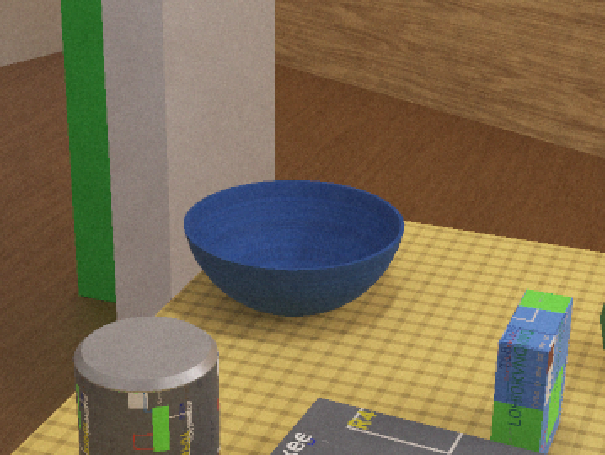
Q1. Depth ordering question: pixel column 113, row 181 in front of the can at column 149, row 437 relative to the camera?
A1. Nope

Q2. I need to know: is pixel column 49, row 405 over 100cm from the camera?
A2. Yep

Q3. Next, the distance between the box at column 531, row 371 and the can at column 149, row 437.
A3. That's roughly 22.0cm.

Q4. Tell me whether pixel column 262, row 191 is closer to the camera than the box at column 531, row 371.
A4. Nope

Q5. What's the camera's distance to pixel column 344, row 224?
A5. I'd say 101.1cm.

